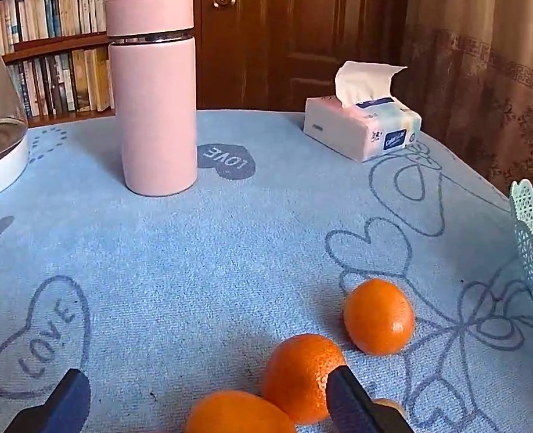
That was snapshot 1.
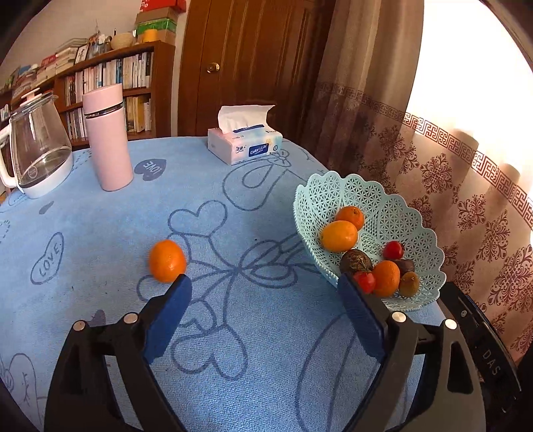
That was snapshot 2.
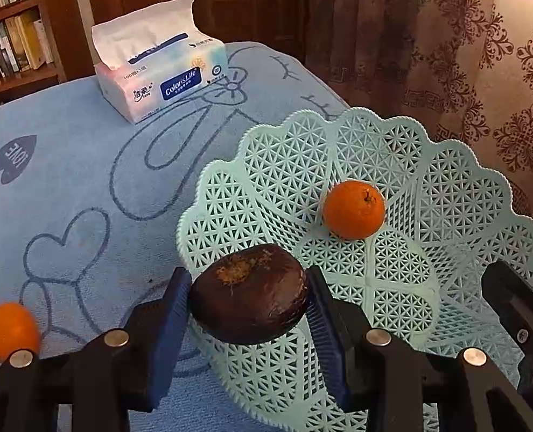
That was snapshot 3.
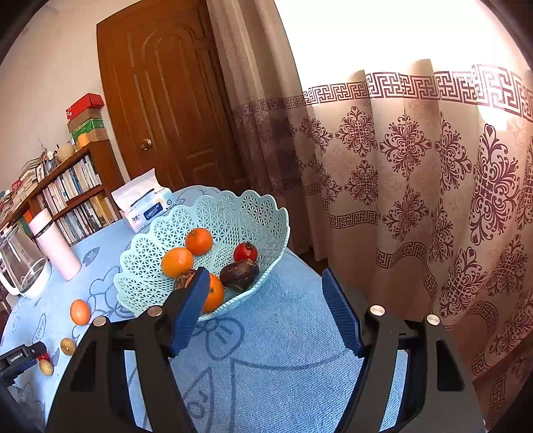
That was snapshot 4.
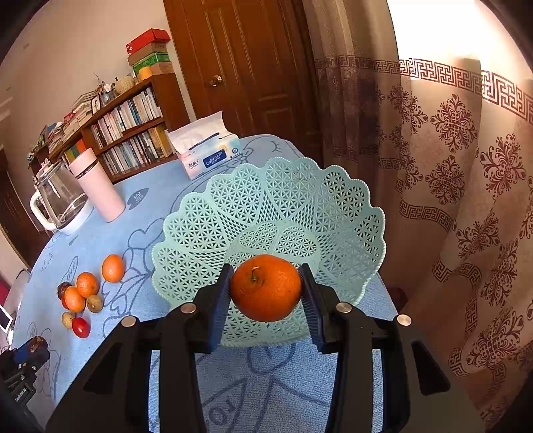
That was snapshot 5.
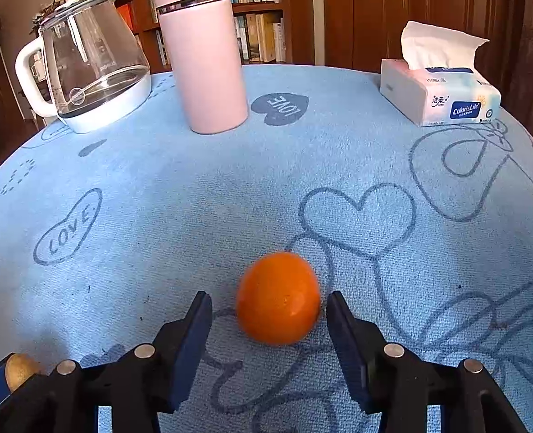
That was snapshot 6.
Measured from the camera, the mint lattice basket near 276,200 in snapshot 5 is 25.9 centimeters away.
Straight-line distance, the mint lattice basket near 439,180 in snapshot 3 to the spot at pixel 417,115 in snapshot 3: 69.0 centimeters.
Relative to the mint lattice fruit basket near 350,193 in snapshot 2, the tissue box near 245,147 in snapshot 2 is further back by 6.2 centimeters.
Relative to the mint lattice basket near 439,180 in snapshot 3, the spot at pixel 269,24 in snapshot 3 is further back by 85.3 centimeters.
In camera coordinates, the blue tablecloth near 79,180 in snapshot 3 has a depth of 25.3 centimeters.
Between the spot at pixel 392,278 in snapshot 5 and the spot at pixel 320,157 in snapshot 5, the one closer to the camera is the spot at pixel 392,278 in snapshot 5.
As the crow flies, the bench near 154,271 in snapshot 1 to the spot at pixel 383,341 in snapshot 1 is 13.8 centimeters.
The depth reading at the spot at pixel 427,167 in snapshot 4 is 32.6 centimeters.
